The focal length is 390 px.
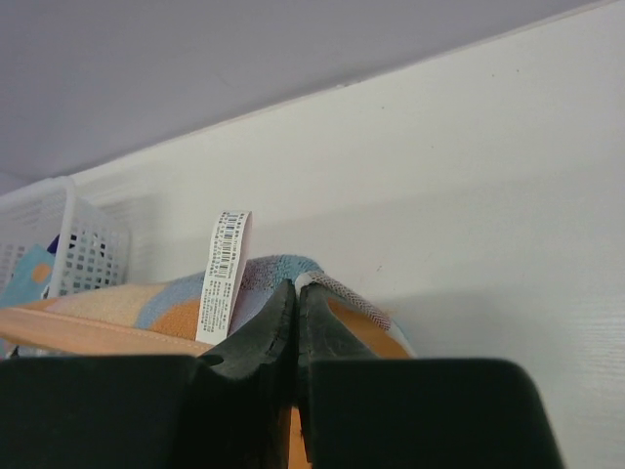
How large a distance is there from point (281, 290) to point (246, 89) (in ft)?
1.150

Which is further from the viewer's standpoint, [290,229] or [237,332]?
[290,229]

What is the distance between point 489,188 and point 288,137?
0.720ft

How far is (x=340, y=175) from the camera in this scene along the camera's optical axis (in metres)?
0.379

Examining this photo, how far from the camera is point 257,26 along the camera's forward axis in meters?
0.333

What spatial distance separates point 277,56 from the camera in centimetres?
36.8

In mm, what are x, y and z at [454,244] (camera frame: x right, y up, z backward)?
(111, -6, -306)

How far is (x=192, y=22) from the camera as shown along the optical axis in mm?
330

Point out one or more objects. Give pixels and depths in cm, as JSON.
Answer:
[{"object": "white barcode tag", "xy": [225, 274], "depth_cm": 15.8}]

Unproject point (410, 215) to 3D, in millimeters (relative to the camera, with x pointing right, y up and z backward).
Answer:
(83, 19, -331)

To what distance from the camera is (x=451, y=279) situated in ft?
0.984

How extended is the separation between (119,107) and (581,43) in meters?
0.472

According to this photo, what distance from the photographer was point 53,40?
1.156 ft

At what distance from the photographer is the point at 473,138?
32.1cm

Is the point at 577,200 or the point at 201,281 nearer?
the point at 201,281

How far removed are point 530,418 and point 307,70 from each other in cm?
40.0

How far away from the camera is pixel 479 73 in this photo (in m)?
0.332
